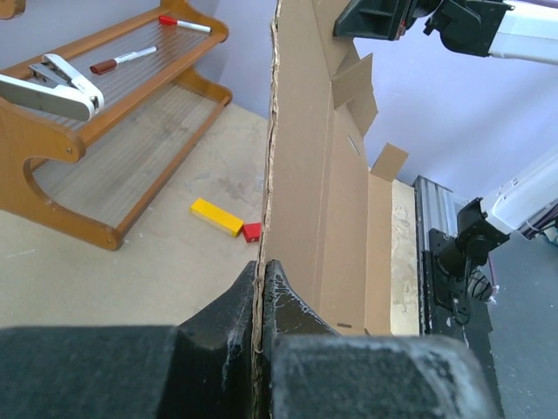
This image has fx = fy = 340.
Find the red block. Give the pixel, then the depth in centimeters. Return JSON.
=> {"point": [252, 230], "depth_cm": 57}
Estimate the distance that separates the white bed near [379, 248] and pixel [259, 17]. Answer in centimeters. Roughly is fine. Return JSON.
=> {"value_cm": null}
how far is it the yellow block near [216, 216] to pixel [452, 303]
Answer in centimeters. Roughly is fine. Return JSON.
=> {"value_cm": 44}
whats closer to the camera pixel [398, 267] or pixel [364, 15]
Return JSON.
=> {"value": "pixel [364, 15]"}
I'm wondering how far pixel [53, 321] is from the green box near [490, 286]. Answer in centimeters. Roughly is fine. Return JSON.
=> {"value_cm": null}
